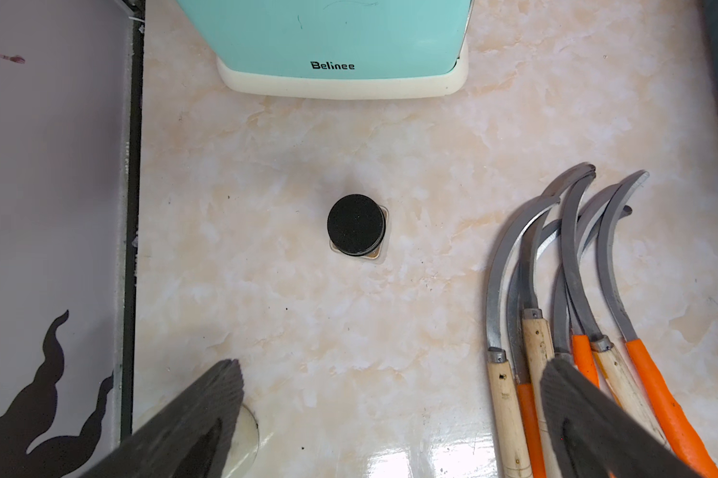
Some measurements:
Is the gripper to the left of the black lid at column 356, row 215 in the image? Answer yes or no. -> No.
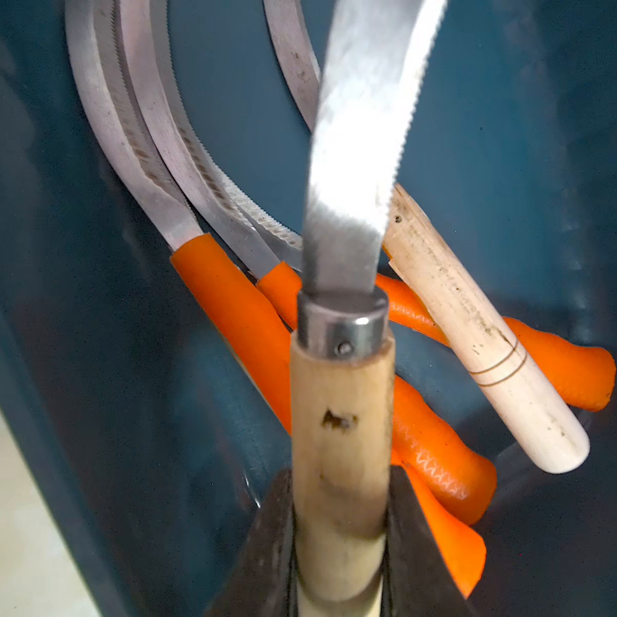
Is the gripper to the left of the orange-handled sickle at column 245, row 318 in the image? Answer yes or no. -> No.
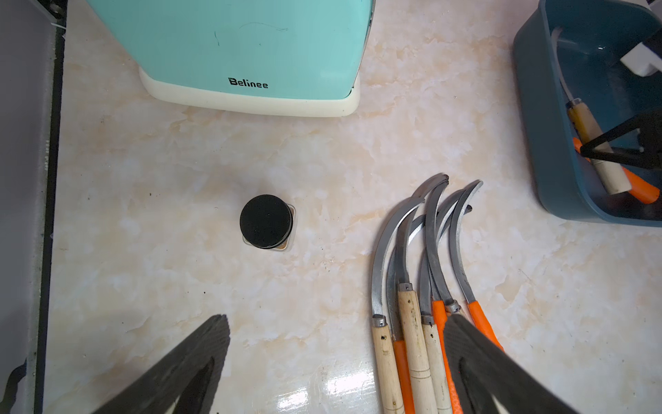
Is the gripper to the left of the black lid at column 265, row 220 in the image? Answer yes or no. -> No.
